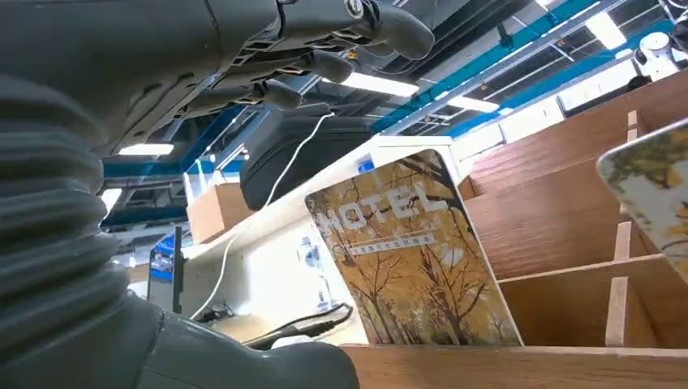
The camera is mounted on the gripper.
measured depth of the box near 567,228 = 15.5 centimeters.
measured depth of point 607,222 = 14.4 centimeters.
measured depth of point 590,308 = 9.2 centimeters.
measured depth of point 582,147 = 18.9 centimeters.
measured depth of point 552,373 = 7.6 centimeters.
